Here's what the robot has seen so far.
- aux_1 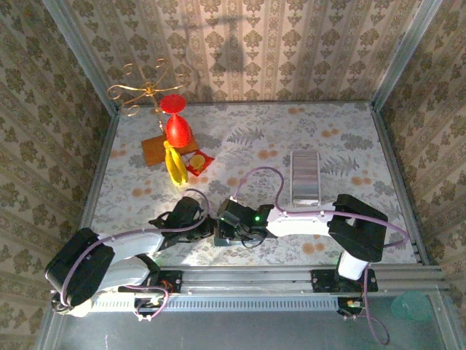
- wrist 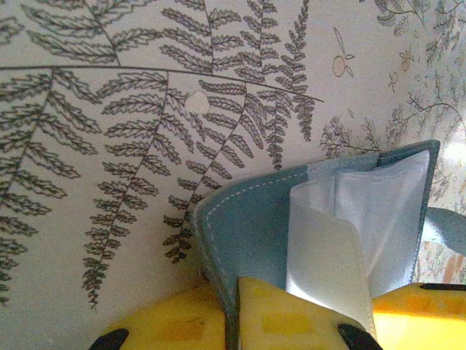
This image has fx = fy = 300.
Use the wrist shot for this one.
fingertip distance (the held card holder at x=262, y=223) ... 0.024 metres.
